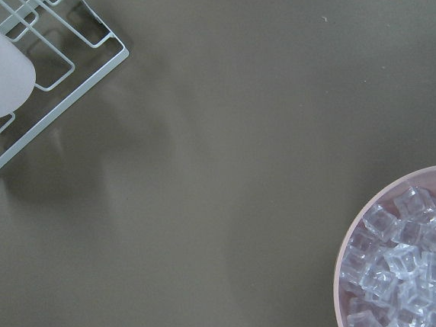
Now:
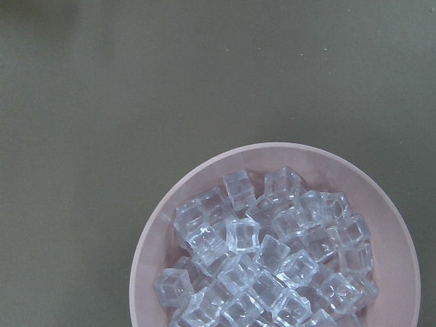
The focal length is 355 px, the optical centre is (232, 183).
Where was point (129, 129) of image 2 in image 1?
[249, 207]
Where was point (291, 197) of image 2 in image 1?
[429, 210]
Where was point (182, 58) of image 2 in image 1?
[265, 129]
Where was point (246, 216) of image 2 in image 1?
[395, 242]
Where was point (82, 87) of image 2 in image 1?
[196, 189]
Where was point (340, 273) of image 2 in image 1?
out of view
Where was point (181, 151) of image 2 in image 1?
[299, 207]
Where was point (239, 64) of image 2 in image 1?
[314, 113]
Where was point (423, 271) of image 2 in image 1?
out of view
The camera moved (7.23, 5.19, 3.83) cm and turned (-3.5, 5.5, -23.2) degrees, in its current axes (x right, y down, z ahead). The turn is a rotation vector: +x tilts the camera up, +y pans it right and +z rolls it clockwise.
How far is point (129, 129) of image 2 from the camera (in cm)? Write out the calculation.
Same point in image 1: (249, 207)
Lens distortion: small
With the camera's turn undone = (249, 207) rotated by (3.5, -5.5, 23.2) degrees = (209, 184)
Shift in x = 209 - 129 = 80 px
Pixels from centre = 209 - 232 = -23 px
Depth = (focal length * move right - pixels from centre * move ahead) / shift = (355 * 7.23 - (-23) * 3.83) / 80 = (2566.65 - (-88.09)) / 80 = 2654.74 / 80 = 33.2 cm
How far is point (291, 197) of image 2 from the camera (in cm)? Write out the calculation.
Same point in image 1: (429, 210)
Lens distortion: small
With the camera's turn undone = (429, 210) rotated by (3.5, -5.5, 23.2) degrees = (365, 253)
Shift in x = 365 - 291 = 74 px
Pixels from centre = 365 - 232 = 133 px
Depth = (focal length * move right - pixels from centre * move ahead) / shift = (355 * 7.23 - 133 * 3.83) / 74 = (2566.65 - 509.39) / 74 = 2057.26 / 74 = 27.8 cm
